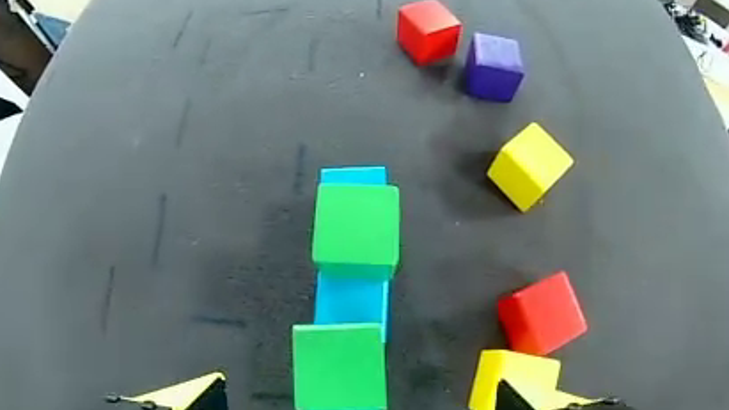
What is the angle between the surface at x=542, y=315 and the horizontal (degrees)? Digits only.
2
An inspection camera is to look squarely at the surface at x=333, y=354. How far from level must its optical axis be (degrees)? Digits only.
89
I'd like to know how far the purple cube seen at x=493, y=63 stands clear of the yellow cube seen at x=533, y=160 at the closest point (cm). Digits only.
4
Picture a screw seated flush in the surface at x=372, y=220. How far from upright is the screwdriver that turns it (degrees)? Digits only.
1
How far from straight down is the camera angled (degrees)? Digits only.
23
